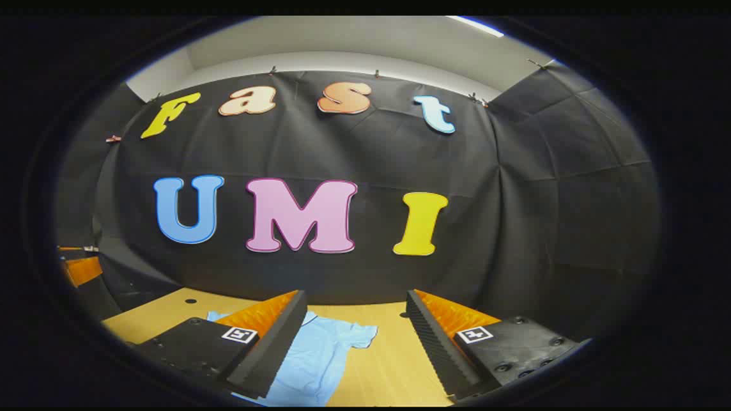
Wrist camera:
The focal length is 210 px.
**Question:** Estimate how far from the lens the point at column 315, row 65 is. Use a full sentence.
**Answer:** The point at column 315, row 65 is at a depth of 97.7 centimeters.

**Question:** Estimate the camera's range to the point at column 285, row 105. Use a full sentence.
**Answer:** The point at column 285, row 105 has a depth from the camera of 63.9 centimeters.

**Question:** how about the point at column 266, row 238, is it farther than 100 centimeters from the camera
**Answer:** No.

